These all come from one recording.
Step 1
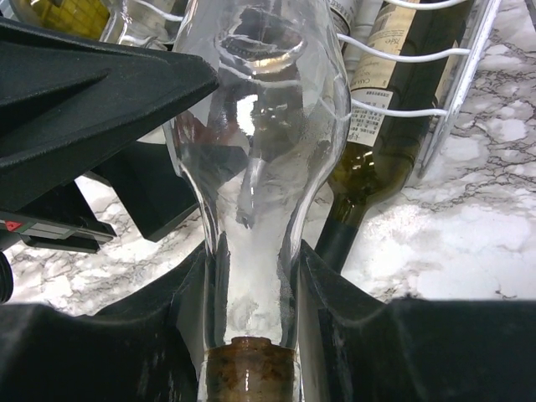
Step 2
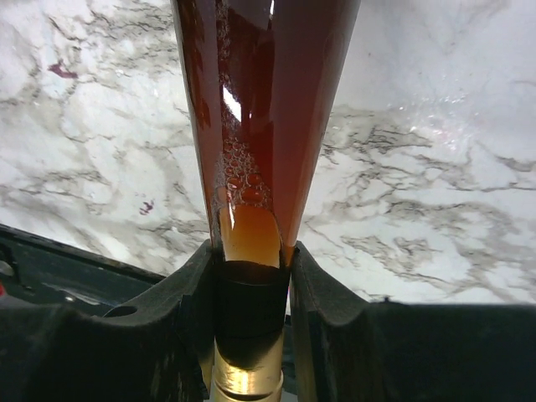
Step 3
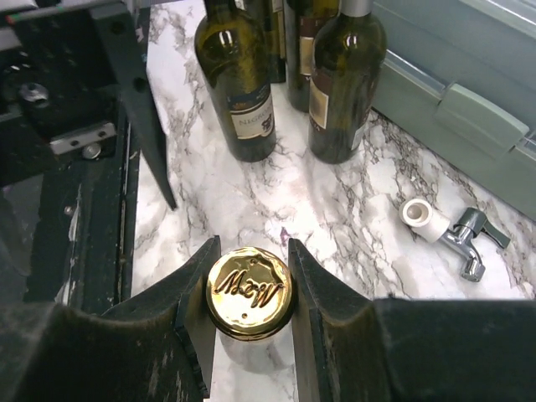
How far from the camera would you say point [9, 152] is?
Approximately 8.4 inches.
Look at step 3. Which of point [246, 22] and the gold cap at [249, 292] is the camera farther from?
Point [246, 22] is deeper.
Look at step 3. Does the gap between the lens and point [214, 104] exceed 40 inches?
Nope.
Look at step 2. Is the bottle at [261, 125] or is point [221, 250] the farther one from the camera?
Point [221, 250] lies farther out.
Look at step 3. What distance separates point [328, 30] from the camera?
12.1 inches, roughly.
